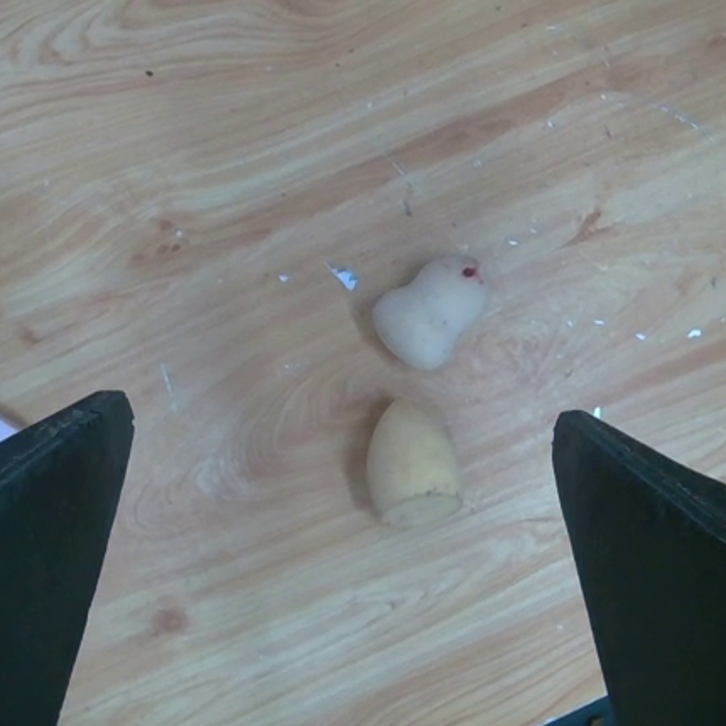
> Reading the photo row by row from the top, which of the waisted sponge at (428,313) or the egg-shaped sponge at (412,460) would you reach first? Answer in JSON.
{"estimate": "the waisted sponge"}
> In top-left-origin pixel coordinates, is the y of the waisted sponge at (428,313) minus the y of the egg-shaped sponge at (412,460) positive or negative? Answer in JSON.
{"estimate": "negative"}
